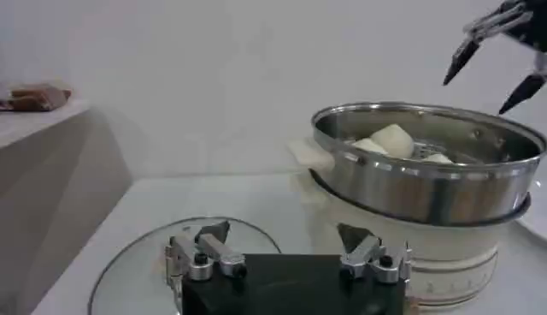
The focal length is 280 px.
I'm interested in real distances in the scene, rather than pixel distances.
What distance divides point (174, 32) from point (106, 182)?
0.435 m

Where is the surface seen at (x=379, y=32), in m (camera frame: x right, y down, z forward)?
(0.238, -0.277, 0.617)

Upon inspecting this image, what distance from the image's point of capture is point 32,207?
0.771 metres

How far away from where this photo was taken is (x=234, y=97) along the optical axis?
26.26 inches

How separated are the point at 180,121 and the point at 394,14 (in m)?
0.541

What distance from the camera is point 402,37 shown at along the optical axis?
622mm

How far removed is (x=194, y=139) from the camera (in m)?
0.708

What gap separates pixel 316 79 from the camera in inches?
25.81

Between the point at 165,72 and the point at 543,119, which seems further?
the point at 543,119

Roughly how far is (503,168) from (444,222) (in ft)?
0.251

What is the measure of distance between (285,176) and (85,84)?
0.519m

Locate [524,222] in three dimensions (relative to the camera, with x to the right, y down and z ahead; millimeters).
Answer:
(449, 114, 498)

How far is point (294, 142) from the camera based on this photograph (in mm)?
409

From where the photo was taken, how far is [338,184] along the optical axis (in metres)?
0.356

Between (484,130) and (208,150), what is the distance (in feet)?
1.872

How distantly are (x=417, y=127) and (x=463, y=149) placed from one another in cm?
8.0

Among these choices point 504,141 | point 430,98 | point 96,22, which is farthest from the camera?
point 430,98

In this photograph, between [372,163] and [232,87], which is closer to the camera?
[372,163]

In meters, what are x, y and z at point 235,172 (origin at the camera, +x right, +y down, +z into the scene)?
(-0.096, 0.038, 0.747)

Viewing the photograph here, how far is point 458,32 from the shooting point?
62.3 centimetres

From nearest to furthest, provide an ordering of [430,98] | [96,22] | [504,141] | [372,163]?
1. [372,163]
2. [504,141]
3. [96,22]
4. [430,98]

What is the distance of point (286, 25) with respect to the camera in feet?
1.987
